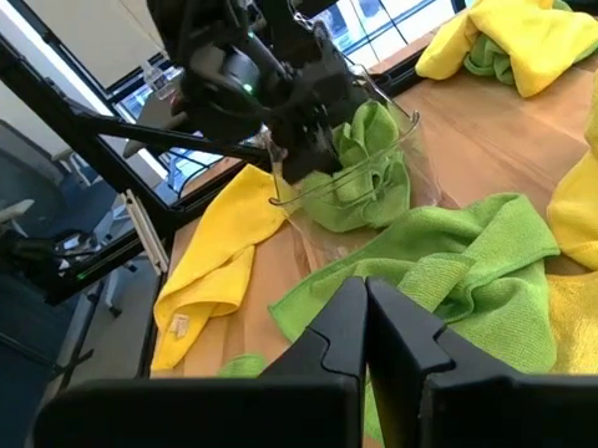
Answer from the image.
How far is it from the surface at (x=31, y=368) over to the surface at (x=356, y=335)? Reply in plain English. The actual distance between the surface at (x=31, y=368) and the surface at (x=356, y=335) is close to 110.8 in.
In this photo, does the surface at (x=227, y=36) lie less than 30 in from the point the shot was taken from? Yes.
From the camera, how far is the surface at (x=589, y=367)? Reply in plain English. In camera coordinates, the surface at (x=589, y=367) has a depth of 8.8 in.
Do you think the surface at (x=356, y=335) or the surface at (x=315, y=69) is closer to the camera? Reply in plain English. Of the two, the surface at (x=356, y=335) and the surface at (x=315, y=69), the one nearest the camera is the surface at (x=356, y=335).
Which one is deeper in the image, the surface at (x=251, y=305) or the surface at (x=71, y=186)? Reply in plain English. Measured from the camera, the farther of the surface at (x=71, y=186) and the surface at (x=251, y=305) is the surface at (x=71, y=186).
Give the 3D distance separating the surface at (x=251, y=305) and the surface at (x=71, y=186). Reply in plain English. The distance of the surface at (x=251, y=305) from the surface at (x=71, y=186) is about 124.7 in.
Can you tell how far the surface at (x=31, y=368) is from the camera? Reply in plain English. The distance from the camera to the surface at (x=31, y=368) is 91.8 in.
